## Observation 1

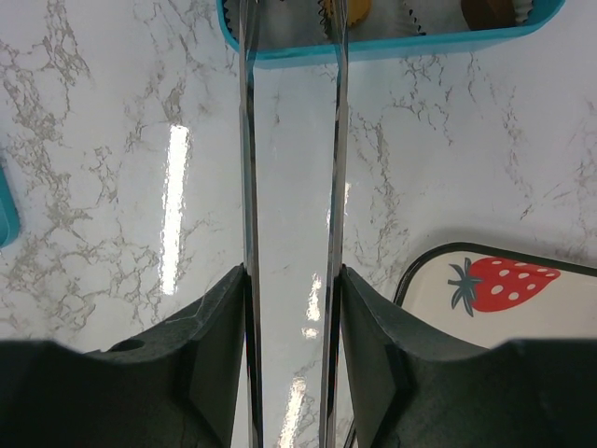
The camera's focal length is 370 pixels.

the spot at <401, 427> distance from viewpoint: 0.07 meters
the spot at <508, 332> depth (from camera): 0.31 meters
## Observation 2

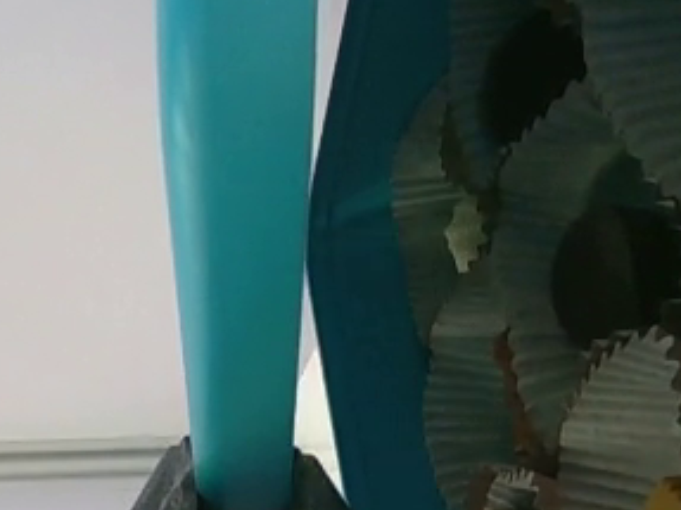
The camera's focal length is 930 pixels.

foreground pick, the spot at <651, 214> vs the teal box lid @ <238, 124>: the teal box lid @ <238, 124>
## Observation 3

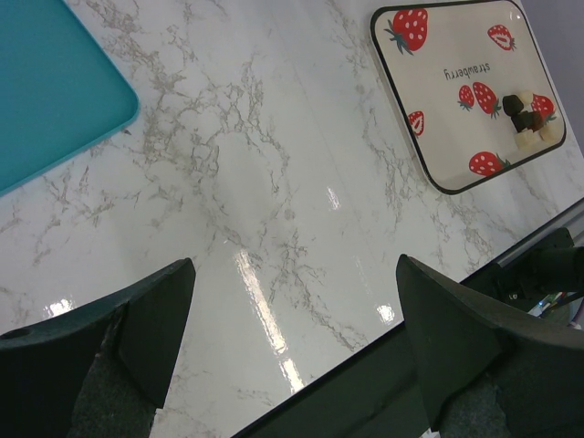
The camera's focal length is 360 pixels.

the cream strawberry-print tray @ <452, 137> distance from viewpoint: 0.50 meters
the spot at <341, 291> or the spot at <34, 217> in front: the spot at <34, 217>
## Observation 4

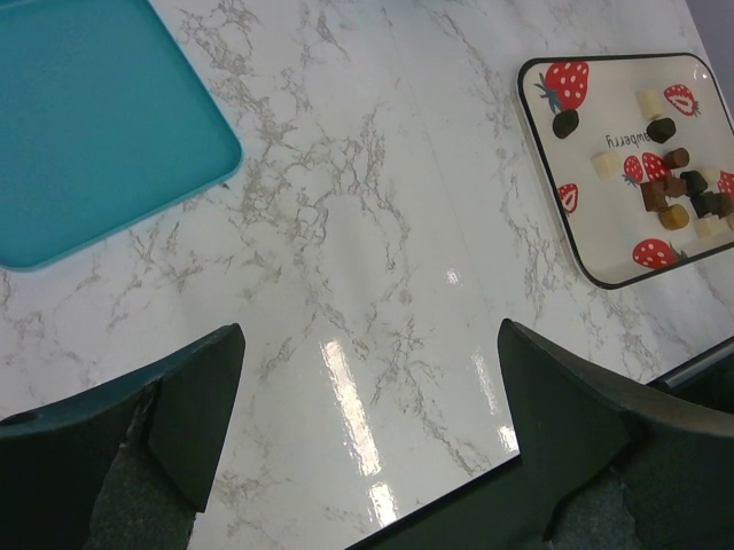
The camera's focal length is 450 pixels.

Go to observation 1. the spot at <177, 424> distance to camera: 0.06 meters
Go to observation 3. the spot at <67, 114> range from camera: 0.31 meters
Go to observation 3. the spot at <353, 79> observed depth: 0.45 meters
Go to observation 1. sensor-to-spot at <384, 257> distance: 0.29 meters
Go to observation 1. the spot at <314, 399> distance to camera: 0.34 meters
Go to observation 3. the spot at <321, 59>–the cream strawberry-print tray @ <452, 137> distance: 0.22 meters
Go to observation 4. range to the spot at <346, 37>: 0.43 meters
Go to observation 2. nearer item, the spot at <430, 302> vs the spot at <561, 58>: the spot at <561, 58>
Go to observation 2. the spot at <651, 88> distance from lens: 0.17 meters
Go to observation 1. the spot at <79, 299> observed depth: 0.30 meters
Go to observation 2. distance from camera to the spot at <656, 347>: 0.16 meters
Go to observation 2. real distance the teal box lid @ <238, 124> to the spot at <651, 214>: 0.14 meters
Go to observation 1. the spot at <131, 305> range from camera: 0.30 meters
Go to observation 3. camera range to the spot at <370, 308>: 0.41 meters
